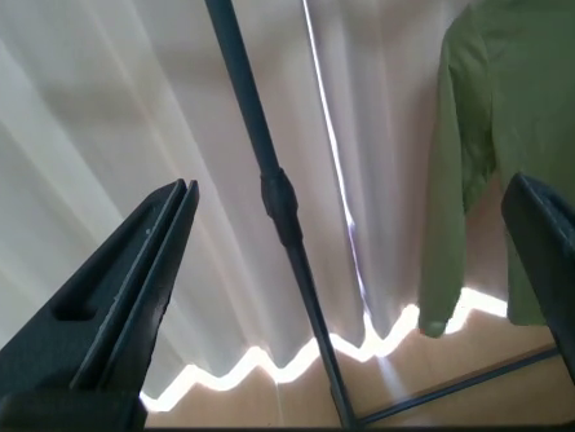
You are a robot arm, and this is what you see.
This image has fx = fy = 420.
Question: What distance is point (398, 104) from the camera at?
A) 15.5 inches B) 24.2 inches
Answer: B

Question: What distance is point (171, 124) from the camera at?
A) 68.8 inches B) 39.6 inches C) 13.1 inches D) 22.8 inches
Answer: D

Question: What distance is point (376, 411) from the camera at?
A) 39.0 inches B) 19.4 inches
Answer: A

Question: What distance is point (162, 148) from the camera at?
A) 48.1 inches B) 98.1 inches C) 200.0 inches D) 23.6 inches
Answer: D

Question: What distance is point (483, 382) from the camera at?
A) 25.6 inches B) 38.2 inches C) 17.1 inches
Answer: B

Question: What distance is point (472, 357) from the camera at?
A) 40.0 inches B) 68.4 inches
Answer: A

